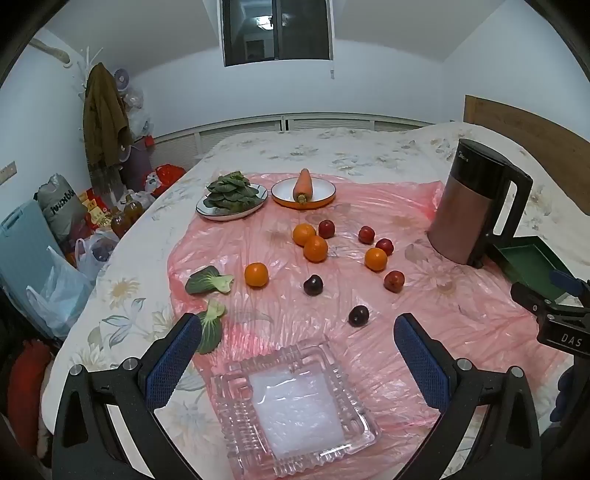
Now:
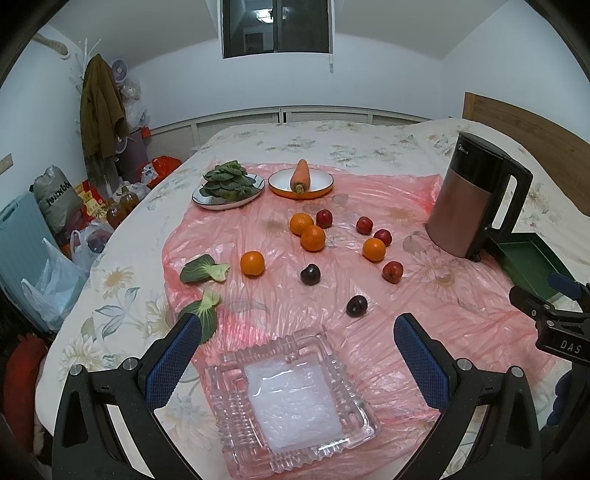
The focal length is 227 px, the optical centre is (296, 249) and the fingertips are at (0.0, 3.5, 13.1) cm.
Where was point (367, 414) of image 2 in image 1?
[368, 421]
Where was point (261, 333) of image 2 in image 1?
[265, 343]
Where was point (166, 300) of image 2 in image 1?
[172, 310]
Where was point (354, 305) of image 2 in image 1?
[356, 315]
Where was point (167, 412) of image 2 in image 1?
[174, 420]
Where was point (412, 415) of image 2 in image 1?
[412, 421]
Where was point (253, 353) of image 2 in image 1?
[258, 363]
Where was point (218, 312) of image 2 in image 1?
[223, 323]
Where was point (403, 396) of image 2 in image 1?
[404, 403]
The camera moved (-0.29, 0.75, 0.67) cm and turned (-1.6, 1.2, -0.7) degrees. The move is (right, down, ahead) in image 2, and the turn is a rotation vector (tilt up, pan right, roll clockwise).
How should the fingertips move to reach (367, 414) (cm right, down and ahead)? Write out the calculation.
Match in image 1: (368, 421)
Lens distortion: too large to triangulate
Depth ~ 17.7 cm
Right of the camera ~ 7.3 cm
Down from the camera ~ 16.7 cm
Offset = (right, down, depth) - fingertips = (7.3, 16.7, 17.7) - (0.0, 3.5, 13.1) = (7.3, 13.2, 4.6) cm
Between the fingers? no
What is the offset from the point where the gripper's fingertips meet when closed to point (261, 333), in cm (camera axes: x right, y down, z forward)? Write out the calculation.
Match in image 1: (265, 343)
Lens distortion: small
Corrected for the turn = (265, 343) rotated by (1.6, -1.2, 0.7) degrees = (259, 336)
Disparity in y = 336 - 333 = 3 px, too small to triangulate
Depth ~ 26.9 cm
Right of the camera ~ -4.4 cm
Down from the camera ~ 10.6 cm
Offset = (right, down, depth) - fingertips = (-4.4, 10.6, 26.9) - (0.0, 3.5, 13.1) = (-4.4, 7.1, 13.8) cm
Between the fingers? no
